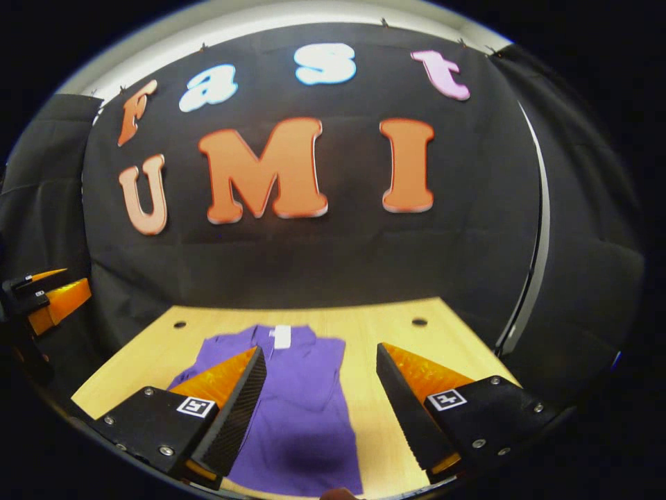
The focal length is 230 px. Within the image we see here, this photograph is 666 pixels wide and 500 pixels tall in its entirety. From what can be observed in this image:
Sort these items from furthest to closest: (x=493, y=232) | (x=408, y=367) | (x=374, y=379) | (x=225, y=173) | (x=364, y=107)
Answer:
(x=493, y=232) → (x=225, y=173) → (x=364, y=107) → (x=374, y=379) → (x=408, y=367)

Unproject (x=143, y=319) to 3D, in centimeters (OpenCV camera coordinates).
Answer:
(-80.0, 33.4, 64.8)

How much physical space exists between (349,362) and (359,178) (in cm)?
52.7

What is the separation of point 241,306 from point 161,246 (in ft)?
1.291

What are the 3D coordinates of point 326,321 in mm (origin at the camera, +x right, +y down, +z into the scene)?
(-18, 263, 695)

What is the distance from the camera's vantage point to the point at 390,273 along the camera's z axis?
0.702m

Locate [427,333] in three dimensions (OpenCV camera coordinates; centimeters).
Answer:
(28.3, 27.4, 57.6)

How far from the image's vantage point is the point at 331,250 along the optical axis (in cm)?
65.2

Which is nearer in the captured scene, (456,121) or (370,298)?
(456,121)

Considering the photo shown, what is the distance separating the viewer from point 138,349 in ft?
1.392

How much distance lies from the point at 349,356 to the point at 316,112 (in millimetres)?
720

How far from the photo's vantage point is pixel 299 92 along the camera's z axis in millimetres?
455

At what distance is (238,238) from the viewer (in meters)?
0.622

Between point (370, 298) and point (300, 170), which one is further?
point (370, 298)

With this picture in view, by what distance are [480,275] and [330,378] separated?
0.645 metres

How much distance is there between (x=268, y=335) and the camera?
59.1 centimetres

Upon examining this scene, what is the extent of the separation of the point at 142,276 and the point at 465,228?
1.212 meters

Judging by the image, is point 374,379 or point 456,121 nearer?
point 374,379

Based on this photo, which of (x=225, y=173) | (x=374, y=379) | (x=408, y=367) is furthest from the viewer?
(x=225, y=173)

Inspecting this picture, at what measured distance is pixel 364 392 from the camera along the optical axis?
37.8 cm

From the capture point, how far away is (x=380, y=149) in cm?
52.3

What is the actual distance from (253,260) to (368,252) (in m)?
0.350

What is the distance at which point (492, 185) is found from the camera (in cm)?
55.9
